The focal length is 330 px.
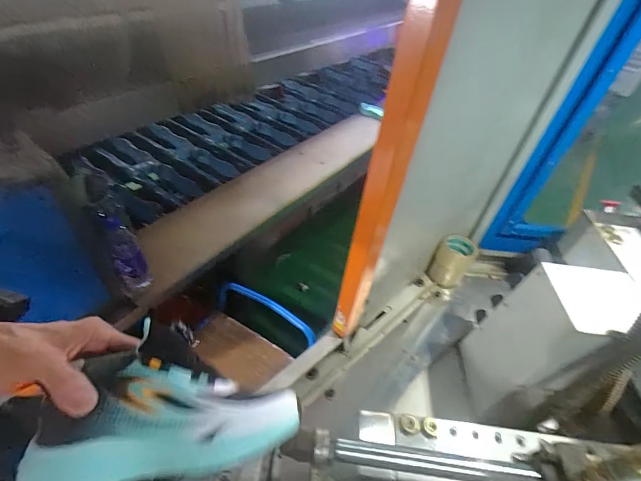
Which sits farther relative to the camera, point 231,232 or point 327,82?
point 327,82

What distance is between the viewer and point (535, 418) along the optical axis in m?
0.536

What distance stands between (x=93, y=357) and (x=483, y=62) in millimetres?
692

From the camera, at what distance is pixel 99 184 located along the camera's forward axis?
0.762m

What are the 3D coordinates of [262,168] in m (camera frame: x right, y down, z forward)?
(-0.236, -0.292, 1.354)

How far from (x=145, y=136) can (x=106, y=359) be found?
152.5cm

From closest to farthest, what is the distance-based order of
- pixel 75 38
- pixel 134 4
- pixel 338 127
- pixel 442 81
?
pixel 442 81
pixel 134 4
pixel 75 38
pixel 338 127

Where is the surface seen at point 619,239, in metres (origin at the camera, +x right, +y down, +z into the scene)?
(0.569, -0.001, 0.637)

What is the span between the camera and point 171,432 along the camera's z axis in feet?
0.881

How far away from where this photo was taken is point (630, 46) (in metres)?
0.609

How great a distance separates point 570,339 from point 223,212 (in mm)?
967

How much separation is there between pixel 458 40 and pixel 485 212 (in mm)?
490

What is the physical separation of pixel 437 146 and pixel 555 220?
43.6 cm

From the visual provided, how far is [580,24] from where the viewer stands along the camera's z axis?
1.848ft

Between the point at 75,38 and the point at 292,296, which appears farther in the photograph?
the point at 292,296

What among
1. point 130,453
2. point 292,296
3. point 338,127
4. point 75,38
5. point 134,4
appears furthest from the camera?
point 292,296

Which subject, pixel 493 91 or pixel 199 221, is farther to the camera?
pixel 199 221

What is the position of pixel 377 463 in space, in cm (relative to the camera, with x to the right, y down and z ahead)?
(6.2, 24.6, 37.0)

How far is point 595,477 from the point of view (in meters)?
0.330

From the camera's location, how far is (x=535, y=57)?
59.1 centimetres

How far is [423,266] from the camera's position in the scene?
930 millimetres

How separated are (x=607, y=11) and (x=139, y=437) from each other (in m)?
0.866

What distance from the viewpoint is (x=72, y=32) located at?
925 millimetres
